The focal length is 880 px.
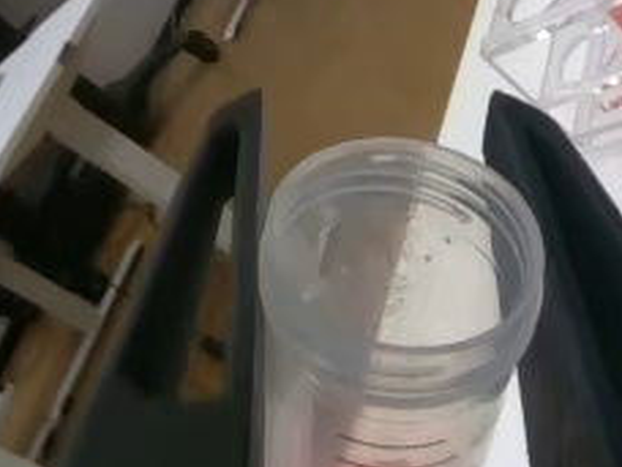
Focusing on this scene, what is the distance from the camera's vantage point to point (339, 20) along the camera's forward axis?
100.88 inches

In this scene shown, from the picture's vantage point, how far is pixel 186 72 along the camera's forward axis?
337.8 cm

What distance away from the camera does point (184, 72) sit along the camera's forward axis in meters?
3.409

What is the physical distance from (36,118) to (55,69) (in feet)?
0.311

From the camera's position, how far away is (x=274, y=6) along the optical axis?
10.046 feet

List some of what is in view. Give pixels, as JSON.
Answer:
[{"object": "tube", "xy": [388, 370]}]

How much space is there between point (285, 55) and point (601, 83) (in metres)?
2.431

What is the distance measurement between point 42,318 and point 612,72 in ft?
9.767

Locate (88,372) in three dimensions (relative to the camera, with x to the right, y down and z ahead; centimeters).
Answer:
(-63.8, 39.4, 256.3)

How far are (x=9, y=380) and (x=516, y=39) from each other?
9.585ft

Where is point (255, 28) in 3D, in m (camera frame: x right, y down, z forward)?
(-0.198, -0.729, 3.083)

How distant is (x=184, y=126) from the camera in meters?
3.062

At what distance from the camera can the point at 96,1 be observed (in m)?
1.609

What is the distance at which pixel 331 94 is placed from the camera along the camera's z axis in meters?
2.326

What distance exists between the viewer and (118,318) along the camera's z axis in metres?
2.642
